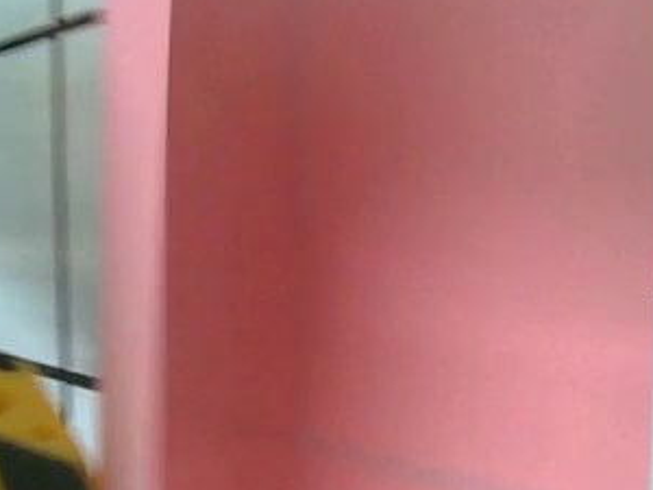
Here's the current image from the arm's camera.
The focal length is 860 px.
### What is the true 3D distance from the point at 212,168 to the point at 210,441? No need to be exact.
6 cm

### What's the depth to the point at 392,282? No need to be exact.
16 cm

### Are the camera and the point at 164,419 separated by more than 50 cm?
no

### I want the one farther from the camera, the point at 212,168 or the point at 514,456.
the point at 212,168

